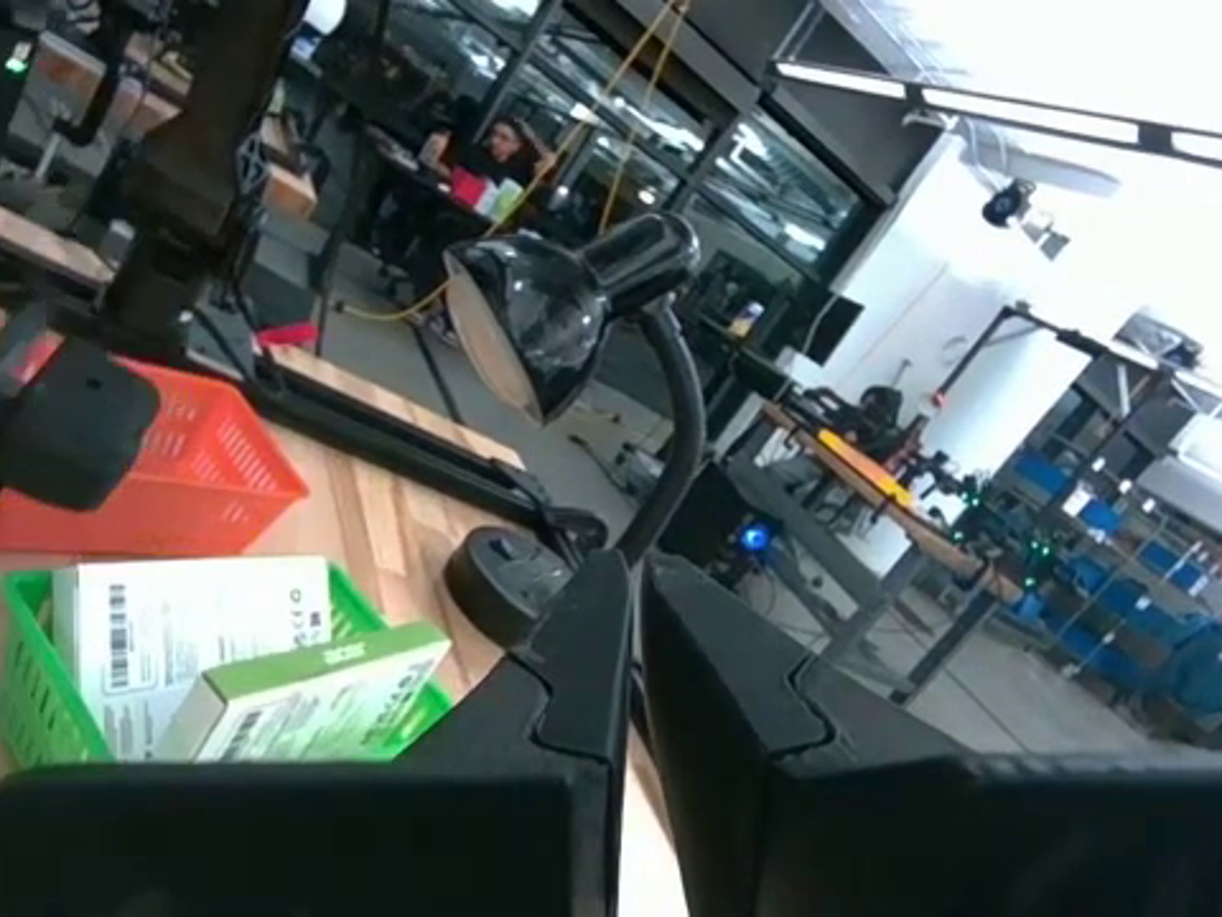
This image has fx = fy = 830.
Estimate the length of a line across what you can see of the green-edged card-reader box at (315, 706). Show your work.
True span: about 10.5 cm
Endpoints: (160, 740), (424, 684)
Span in pixels = sqrt((424 - 160)^2 + (740 - 684)^2) = 270 px
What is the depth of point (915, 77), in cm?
356.1
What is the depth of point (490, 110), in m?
3.79
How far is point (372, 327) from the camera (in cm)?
349.9
